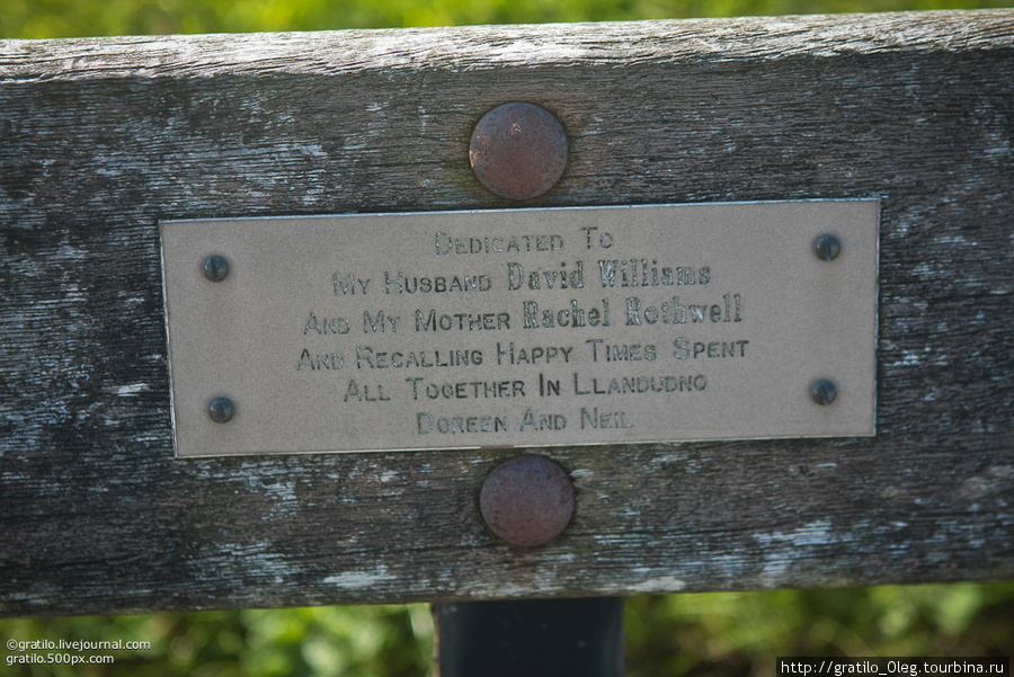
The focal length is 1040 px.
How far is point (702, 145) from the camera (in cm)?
22.4
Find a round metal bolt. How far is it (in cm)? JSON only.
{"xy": [518, 150], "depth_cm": 21.9}
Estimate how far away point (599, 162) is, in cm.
22.4
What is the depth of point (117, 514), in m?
0.232
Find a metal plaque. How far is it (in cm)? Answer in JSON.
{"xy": [522, 329], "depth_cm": 22.6}
